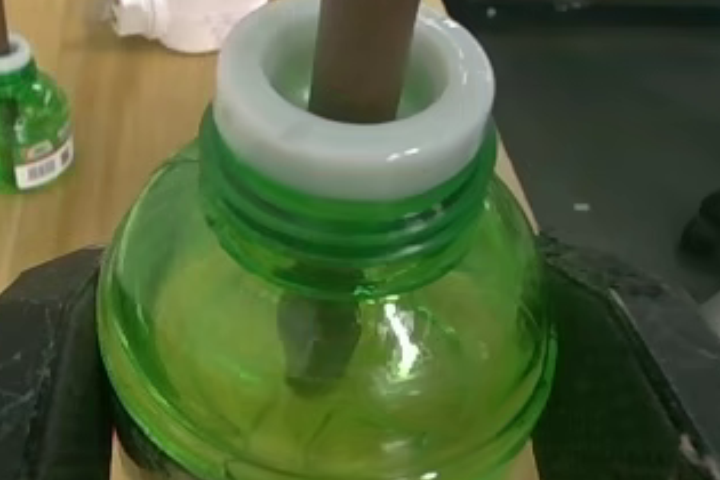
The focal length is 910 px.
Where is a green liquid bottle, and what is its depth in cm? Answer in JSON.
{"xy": [328, 337], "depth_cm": 7.1}
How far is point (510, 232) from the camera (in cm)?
7.9
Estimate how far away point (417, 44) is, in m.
0.074
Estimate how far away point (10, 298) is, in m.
0.079
